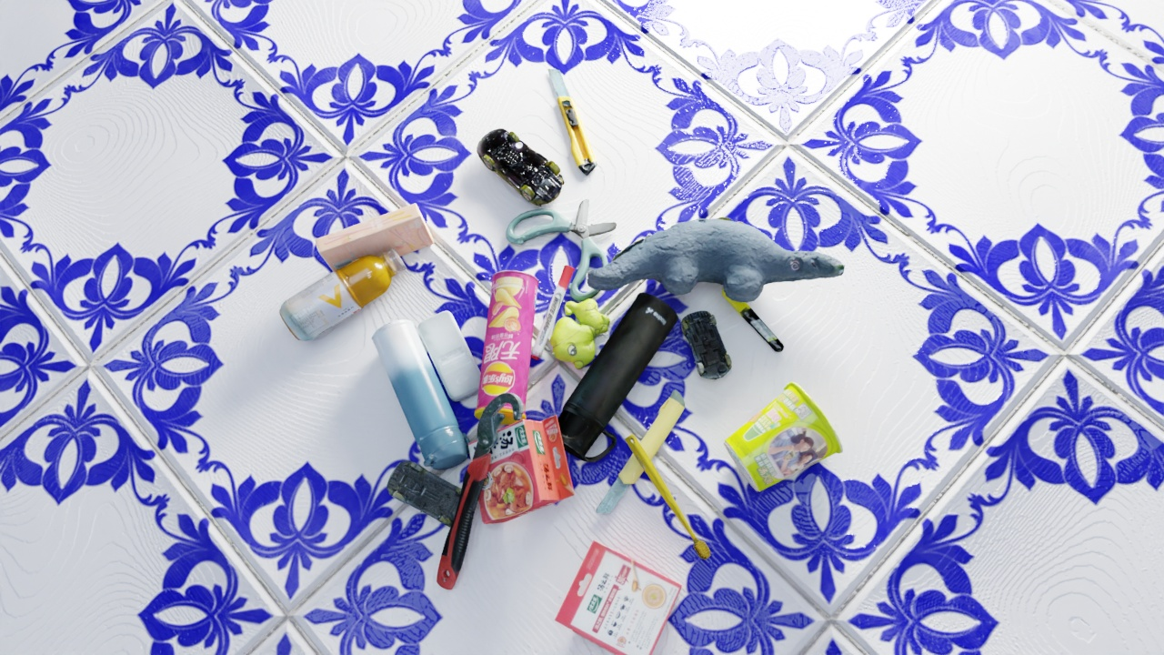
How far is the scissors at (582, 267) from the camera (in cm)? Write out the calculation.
Edge pixels: (515, 217), (600, 293)
Physical size parallel to the image plane ≈ 17.2 cm
Apparent size = sqrt((600 - 515)^2 + (293 - 217)^2) = 114 px
Focal length ≈ 830 px
Depth = focal length * physical size / apparent size = 830 * 17.2 / 114 = 125.2 cm
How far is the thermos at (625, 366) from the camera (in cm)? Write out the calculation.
Edge pixels: (654, 296), (574, 455)
Physical size parallel to the image plane ≈ 24.9 cm
Apparent size = sqrt((654 - 574)^2 + (455 - 296)^2) = 178 px
Depth = focal length * physical size / apparent size = 830 * 24.9 / 178 = 116.1 cm
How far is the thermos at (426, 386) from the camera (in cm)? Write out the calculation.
Edge pixels: (390, 321), (453, 467)
Physical size parallel to the image plane ≈ 22.2 cm
Apparent size = sqrt((453 - 390)^2 + (467 - 321)^2) = 159 px
Depth = focal length * physical size / apparent size = 830 * 22.2 / 159 = 115.9 cm
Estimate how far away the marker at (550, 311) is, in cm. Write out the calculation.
Edge pixels: (570, 265), (535, 356)
Physical size parallel to the image plane ≈ 14.2 cm
Apparent size = sqrt((570 - 535)^2 + (356 - 265)^2) = 97 px
Depth = focal length * physical size / apparent size = 830 * 14.2 / 97 = 121.5 cm
